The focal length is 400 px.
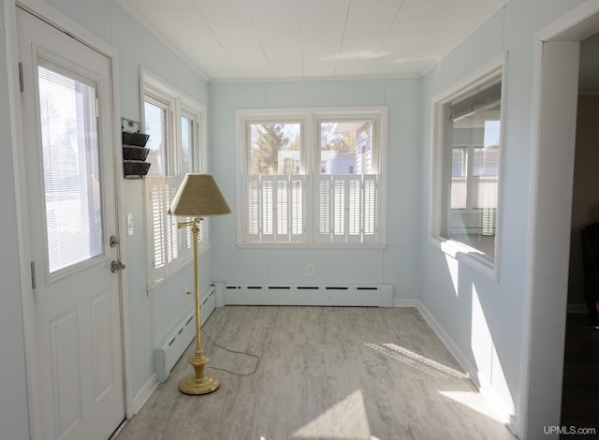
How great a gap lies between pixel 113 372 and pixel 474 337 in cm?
238

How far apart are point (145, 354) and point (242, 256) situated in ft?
6.28

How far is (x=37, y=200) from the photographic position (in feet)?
5.39

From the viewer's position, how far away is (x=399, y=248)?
436 centimetres

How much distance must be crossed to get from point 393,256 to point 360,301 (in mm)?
626

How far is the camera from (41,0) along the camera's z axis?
1.64 m

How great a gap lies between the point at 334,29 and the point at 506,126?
136 centimetres

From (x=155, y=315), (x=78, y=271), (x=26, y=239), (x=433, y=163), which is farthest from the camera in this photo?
(x=433, y=163)

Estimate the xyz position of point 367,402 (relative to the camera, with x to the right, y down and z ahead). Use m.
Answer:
(0.44, 1.18, 2.58)

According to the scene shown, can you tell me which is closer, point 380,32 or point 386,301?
point 380,32

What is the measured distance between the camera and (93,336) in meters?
2.06

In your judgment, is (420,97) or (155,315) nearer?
(155,315)

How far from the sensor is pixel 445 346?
3393 mm

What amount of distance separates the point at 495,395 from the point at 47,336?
2.51 metres

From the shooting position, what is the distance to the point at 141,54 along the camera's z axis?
2.62m

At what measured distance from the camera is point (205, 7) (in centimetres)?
245

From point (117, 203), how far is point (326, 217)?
2496 mm

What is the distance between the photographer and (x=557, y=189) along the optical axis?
1.99m

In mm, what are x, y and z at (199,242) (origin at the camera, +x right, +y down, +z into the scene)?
(-1011, 233, 4039)

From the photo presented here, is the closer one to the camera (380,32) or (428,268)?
(380,32)

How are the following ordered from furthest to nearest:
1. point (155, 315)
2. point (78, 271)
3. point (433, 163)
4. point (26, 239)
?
point (433, 163) → point (155, 315) → point (78, 271) → point (26, 239)

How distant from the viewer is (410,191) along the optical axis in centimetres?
430

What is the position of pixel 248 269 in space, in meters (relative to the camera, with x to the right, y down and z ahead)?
(-0.58, 0.55, 4.50)
